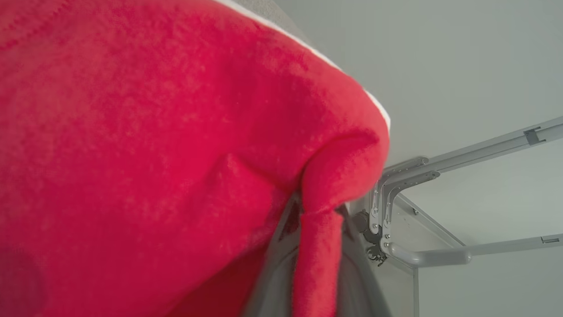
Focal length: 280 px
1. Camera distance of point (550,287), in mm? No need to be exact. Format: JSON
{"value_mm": 510}
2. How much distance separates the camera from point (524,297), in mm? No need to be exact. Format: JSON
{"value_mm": 534}
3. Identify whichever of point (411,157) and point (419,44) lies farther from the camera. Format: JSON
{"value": "point (411,157)"}
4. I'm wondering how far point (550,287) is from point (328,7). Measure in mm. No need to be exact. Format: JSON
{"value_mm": 724}
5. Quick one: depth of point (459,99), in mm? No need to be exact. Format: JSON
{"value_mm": 603}
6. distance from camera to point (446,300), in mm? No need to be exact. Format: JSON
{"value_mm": 651}
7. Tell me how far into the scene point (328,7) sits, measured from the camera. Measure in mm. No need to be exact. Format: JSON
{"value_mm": 533}
